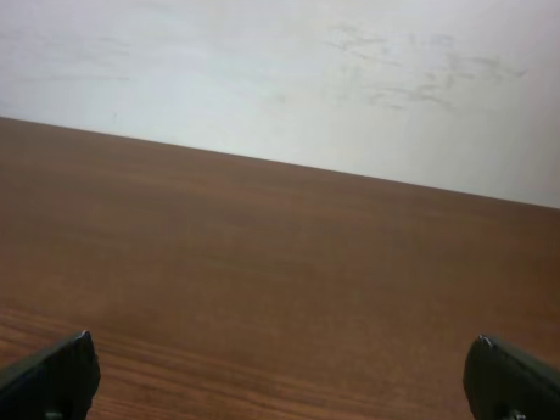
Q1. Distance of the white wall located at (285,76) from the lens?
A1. Approx. 57.2 centimeters

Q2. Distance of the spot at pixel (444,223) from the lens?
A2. Approx. 52.7 centimeters

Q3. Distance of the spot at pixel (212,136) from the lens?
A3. Approx. 63.0 centimeters

